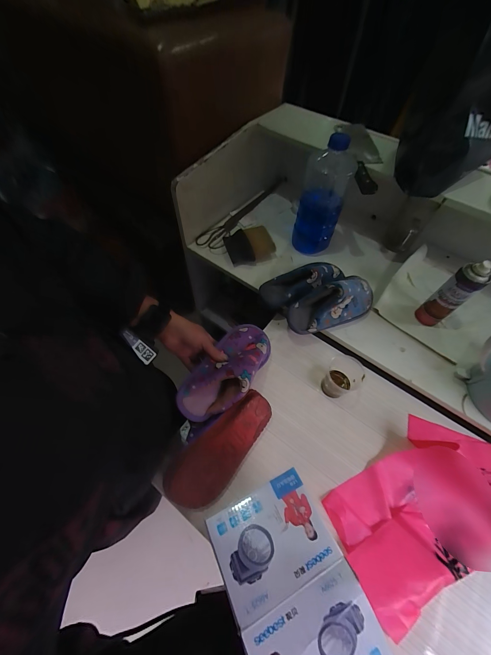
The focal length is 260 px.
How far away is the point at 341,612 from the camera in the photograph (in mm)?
239

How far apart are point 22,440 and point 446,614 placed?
0.59 metres

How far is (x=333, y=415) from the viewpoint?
20.17 inches

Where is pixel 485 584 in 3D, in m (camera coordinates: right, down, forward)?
(0.375, 0.402, 0.403)

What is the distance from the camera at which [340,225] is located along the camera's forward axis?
0.79 m

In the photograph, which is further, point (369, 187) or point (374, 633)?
point (369, 187)

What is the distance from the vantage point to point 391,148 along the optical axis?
602 mm

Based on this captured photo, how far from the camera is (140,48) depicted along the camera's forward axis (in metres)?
0.57

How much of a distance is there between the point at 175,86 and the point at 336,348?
702 mm

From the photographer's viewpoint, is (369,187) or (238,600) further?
(369,187)

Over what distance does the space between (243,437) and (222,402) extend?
6.8 cm

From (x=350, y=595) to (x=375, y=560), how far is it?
0.19 metres

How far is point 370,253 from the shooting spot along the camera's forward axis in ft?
2.28

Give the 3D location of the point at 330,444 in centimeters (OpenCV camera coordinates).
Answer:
(15.9, 21.9, 48.5)

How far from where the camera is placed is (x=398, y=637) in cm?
34.6

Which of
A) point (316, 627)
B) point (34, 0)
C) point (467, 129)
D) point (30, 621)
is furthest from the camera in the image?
point (34, 0)

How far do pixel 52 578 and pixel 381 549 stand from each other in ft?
1.44

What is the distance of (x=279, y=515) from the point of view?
11.19 inches

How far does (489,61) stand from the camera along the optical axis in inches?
15.33

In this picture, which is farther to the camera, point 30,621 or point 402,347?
point 402,347

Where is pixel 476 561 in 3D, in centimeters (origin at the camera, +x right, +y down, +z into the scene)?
(36.6, 37.1, 40.9)

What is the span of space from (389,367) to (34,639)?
57.4cm

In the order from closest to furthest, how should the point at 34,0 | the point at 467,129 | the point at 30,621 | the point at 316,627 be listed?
the point at 30,621 < the point at 316,627 < the point at 467,129 < the point at 34,0
